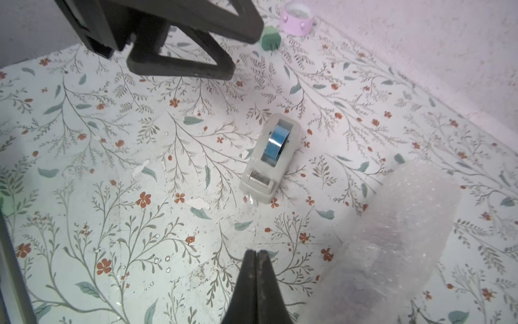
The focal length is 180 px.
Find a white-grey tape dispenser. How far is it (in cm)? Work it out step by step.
Pixel: (278, 144)
Edge pixels: (251, 196), (290, 118)
Apparent span = √((290 − 251)² + (196 − 118)²) = 87 px
Physical span ≈ 12.0 cm
Distance from the camera = focal length × physical span / apparent span = 180 × 12.0 / 87 = 24.8 cm
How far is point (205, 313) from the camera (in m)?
0.20
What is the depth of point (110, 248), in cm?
21.8
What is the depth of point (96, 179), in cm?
25.1
